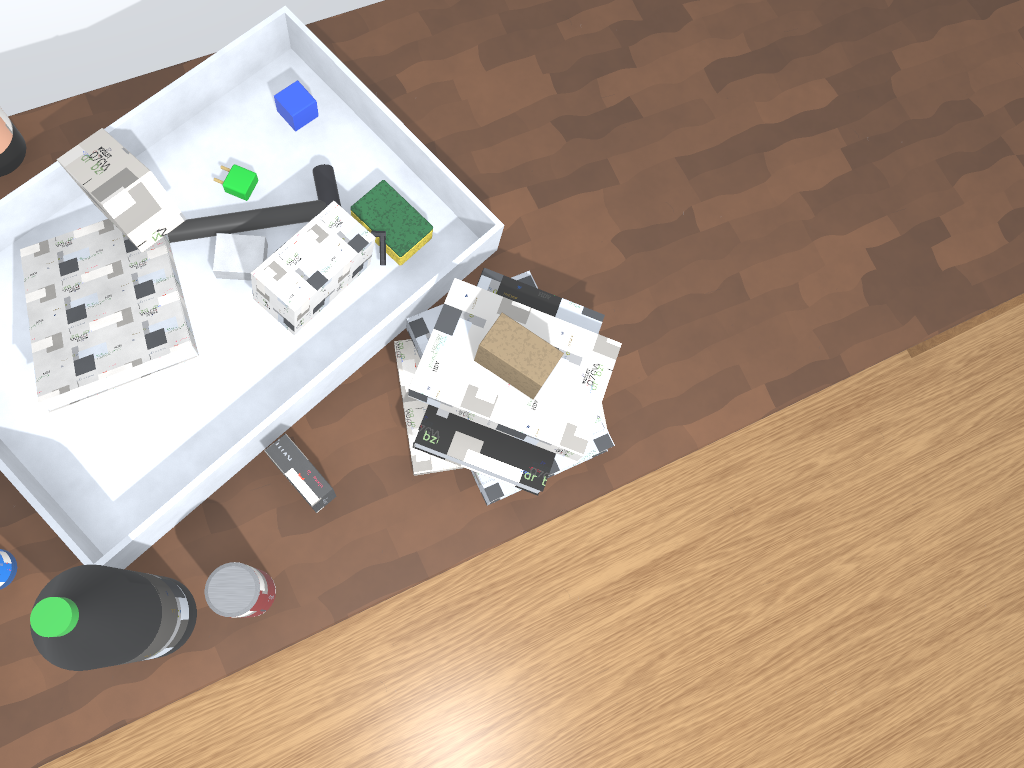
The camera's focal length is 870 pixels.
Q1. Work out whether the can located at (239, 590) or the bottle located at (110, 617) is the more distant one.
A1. The can, by depth.

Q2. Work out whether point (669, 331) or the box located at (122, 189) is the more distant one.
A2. Point (669, 331), by depth.

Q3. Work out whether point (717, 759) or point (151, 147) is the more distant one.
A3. Point (717, 759), by depth.

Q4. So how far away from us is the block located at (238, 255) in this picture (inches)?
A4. That's 41.4 in.

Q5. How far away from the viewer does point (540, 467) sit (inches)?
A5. About 38.5 in.

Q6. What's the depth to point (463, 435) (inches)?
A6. Maybe 38.4 in.

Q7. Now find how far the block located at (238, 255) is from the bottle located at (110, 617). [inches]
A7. About 19.1 in, straight-line.

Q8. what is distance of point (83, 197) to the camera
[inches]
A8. About 42.2 in.

